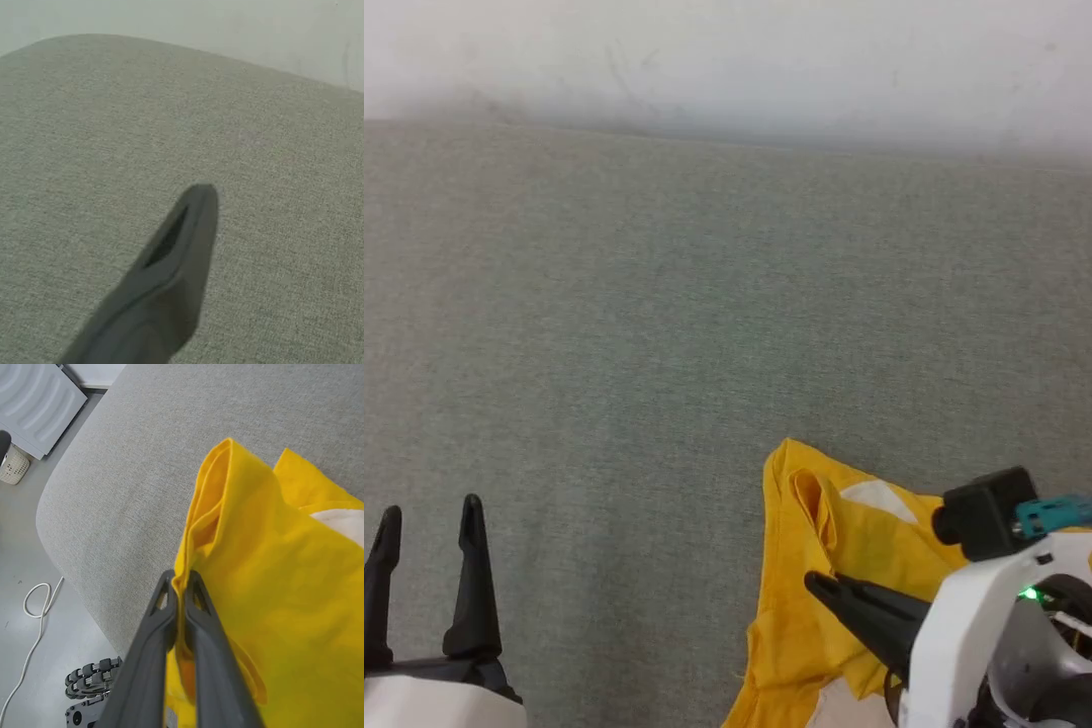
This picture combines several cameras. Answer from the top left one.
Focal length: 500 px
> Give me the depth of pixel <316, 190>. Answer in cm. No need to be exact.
30cm
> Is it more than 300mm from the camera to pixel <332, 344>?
no
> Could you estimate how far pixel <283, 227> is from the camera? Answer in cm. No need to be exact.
27cm
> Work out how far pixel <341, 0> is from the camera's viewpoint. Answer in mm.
537mm
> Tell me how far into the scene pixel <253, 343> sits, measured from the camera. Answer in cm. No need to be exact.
22cm
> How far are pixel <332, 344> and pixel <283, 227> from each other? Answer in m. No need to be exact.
0.07m
